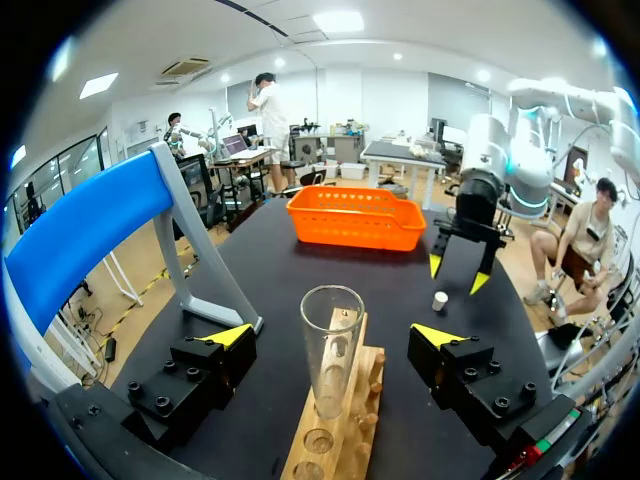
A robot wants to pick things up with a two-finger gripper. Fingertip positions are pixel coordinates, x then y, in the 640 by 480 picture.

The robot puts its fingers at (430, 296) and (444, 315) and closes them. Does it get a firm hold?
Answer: Yes

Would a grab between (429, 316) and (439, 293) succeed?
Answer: Yes

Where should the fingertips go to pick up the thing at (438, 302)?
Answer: [[426, 300], [448, 310]]

